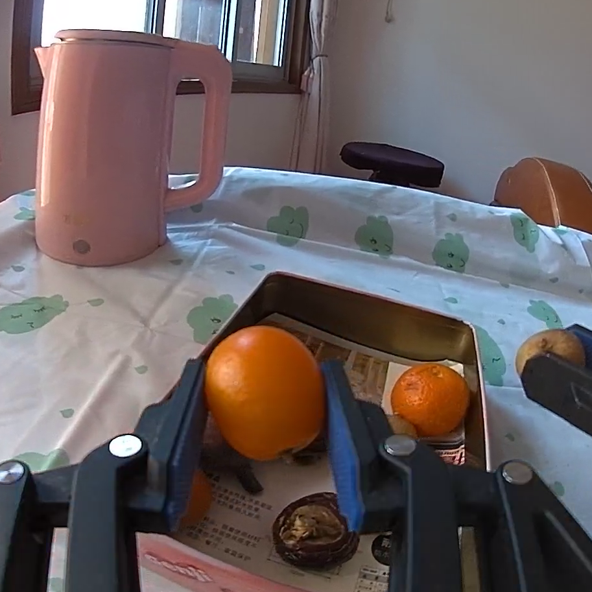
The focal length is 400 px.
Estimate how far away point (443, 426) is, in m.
0.191
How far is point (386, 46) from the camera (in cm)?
215.5
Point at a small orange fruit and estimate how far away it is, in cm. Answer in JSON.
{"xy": [265, 390], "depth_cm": 9.9}
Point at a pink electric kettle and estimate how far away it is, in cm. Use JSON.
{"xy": [106, 197], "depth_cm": 33.0}
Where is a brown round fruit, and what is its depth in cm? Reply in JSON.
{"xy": [560, 343], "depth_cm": 11.2}
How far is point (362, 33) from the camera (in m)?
2.182
